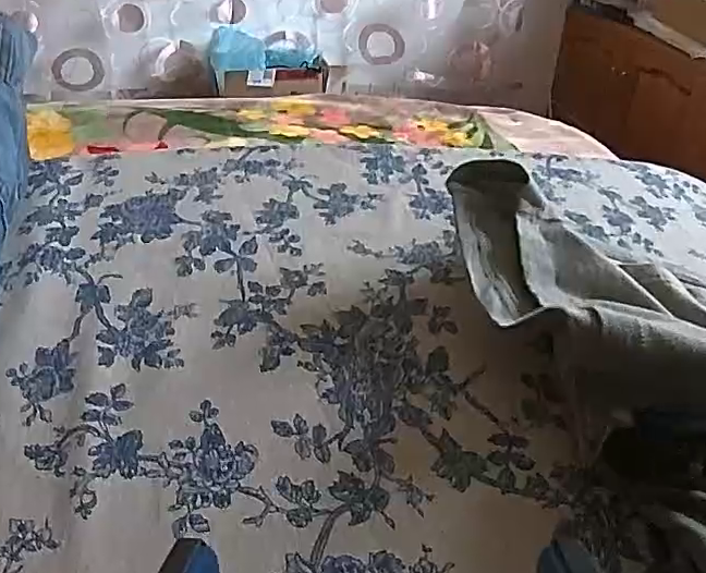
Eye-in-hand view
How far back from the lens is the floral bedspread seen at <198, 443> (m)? 0.230 m
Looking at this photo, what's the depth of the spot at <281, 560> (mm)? 192 mm
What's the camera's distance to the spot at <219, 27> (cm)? 192.6 cm
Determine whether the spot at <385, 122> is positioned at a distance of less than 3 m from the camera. yes
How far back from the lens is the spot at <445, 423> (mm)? 254 mm
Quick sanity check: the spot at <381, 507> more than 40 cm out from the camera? no
